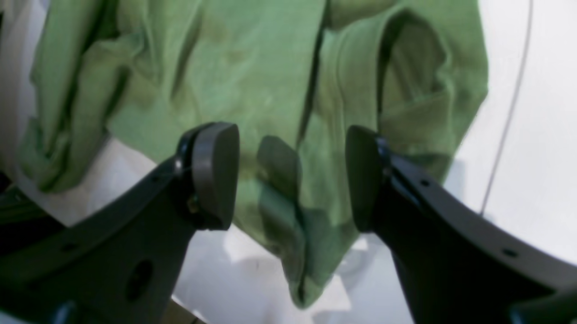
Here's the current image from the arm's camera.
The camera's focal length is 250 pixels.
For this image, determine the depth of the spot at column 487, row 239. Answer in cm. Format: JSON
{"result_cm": 5.3}
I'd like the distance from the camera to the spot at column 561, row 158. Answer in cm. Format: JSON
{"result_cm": 11.9}
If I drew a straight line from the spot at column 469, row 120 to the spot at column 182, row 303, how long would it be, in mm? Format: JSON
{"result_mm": 338}
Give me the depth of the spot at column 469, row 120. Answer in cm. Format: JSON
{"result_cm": 13.1}
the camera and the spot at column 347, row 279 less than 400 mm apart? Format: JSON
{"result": true}
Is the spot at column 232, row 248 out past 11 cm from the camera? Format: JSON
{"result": true}
